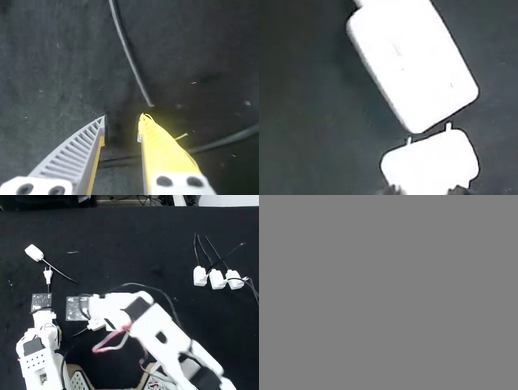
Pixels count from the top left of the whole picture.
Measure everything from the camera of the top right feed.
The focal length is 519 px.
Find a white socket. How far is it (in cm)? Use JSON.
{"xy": [414, 56], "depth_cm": 19.0}
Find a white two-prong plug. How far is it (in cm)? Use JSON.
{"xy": [431, 167], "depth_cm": 13.8}
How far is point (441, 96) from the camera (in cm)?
19.6
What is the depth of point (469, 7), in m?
0.21
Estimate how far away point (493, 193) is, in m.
0.23
